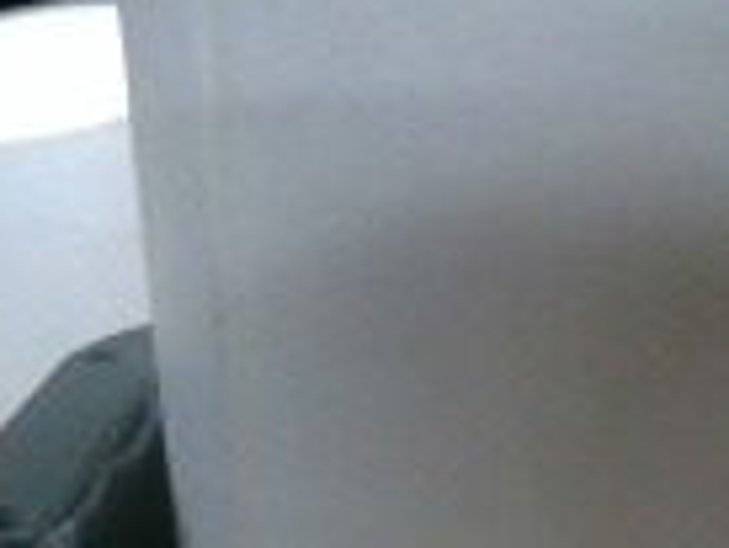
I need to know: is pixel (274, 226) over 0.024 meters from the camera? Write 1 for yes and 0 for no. 1
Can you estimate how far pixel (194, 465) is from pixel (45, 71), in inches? 5.3 inches
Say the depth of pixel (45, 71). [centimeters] 18.8 centimeters
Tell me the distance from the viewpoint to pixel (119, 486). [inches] 2.9 inches
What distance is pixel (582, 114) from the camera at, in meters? 0.045 meters
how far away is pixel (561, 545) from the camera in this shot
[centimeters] 5.5 centimeters
